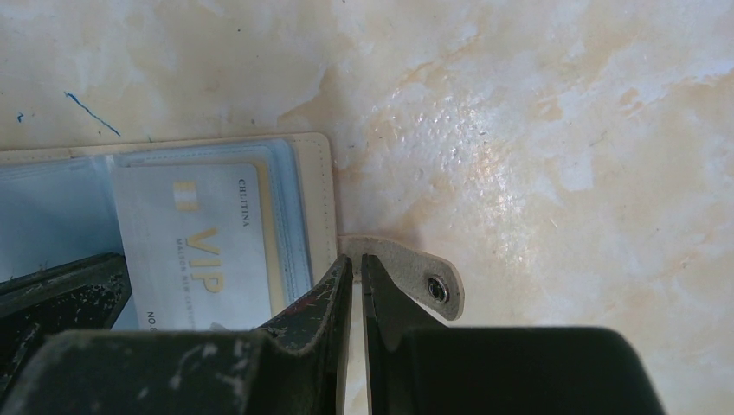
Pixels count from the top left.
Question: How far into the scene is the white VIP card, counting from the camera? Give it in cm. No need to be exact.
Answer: 15 cm

